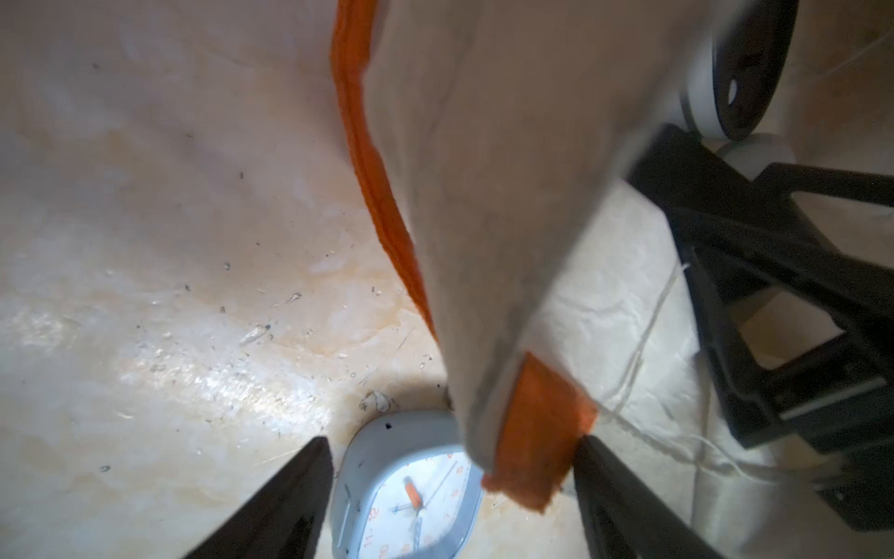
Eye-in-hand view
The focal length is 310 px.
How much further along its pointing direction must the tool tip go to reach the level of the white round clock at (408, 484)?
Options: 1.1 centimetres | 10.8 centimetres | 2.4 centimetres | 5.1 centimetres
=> 5.1 centimetres
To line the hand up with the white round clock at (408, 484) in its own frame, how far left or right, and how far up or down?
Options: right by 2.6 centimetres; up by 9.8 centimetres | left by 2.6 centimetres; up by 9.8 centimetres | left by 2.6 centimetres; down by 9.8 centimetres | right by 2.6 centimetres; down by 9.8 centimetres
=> left by 2.6 centimetres; down by 9.8 centimetres
